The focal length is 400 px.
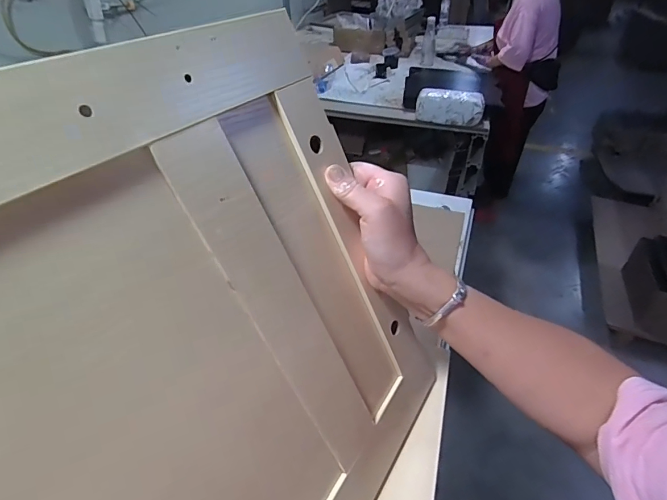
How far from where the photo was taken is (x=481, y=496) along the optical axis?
35.0 cm

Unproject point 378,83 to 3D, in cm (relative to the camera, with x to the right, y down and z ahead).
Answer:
(23.9, -86.9, 208.9)

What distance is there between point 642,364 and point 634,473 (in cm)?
235.5

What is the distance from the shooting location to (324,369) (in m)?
0.321

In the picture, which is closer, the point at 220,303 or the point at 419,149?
the point at 220,303

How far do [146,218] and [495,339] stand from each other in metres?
0.274

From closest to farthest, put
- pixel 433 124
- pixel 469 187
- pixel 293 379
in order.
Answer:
pixel 293 379 → pixel 433 124 → pixel 469 187

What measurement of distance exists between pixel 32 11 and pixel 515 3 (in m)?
2.065

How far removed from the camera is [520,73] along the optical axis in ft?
7.035

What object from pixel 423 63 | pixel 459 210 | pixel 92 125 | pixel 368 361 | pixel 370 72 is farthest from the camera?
pixel 423 63

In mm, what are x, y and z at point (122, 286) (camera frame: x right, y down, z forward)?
(-113, 20, 223)

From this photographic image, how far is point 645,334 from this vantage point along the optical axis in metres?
1.886

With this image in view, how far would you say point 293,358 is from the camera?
11.76 inches

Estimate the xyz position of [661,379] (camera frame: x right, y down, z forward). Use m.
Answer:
(1.736, 0.685, 2.045)

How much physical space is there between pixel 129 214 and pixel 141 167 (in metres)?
0.026

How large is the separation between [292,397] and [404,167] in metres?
2.269

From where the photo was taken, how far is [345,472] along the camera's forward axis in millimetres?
332

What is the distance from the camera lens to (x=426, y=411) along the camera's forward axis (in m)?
0.428

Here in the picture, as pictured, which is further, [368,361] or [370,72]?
[370,72]

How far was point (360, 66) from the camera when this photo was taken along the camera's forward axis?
227.0cm

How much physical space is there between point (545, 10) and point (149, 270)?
8.292 ft

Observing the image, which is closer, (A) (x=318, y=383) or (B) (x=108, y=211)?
(B) (x=108, y=211)

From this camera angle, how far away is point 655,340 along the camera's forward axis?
1.949 metres
